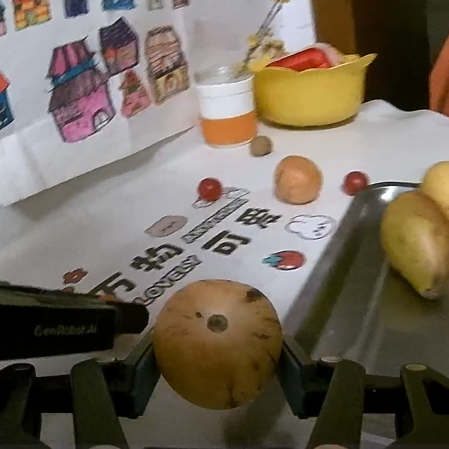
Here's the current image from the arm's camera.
Prompt: Suppose the robot is aiming for the pear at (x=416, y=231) but is positioned above the tan round fruit at (x=218, y=334) by mistake. To fix this, should it move left or right?
Response: right

Prompt: If you cut out the pear and the tan round fruit at (x=218, y=334) and pasted them in a row keeping their left-to-right order, which would be leftmost, the pear or the tan round fruit at (x=218, y=334)?
Response: the tan round fruit

Prompt: If the gripper traveled in a straight line from the camera to each object, which trip would be longer, the tan round fruit at (x=218, y=334) or the pear?
Response: the pear

Prompt: To stretch a string straight from the camera to one object, which needs the shorter string, the pear or the tan round fruit at (x=218, y=334)?
Response: the tan round fruit

Prompt: If the photo is trimmed a little at a time from the top, which of the pear or the tan round fruit at (x=218, y=334) gets cut off first?
Response: the pear

